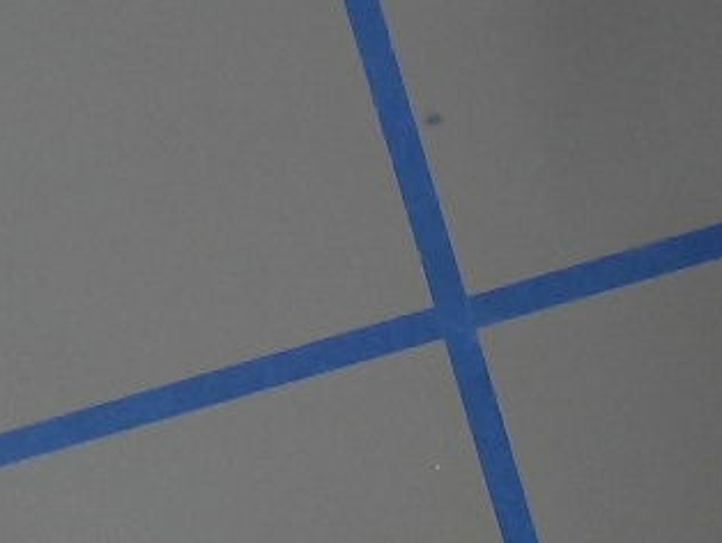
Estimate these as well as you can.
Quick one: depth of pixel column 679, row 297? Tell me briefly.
32.2 centimetres or so.
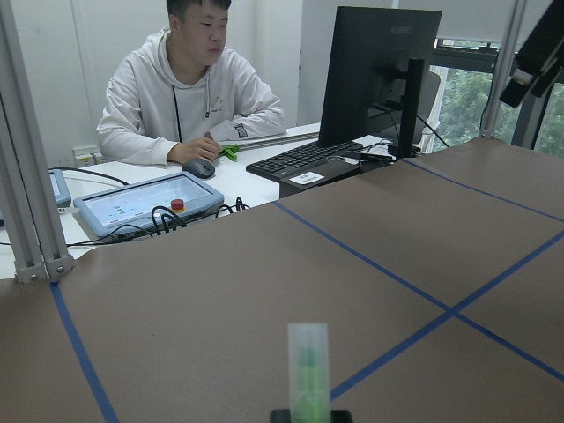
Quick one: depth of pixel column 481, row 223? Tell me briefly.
74.4 centimetres or so.
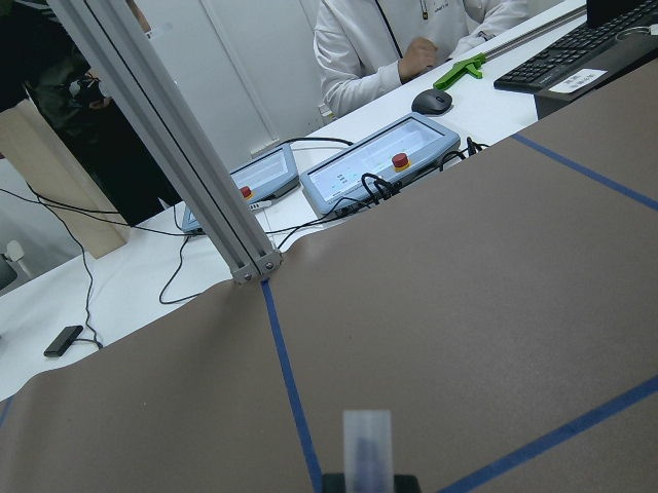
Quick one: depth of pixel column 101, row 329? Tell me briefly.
93.4 centimetres or so.
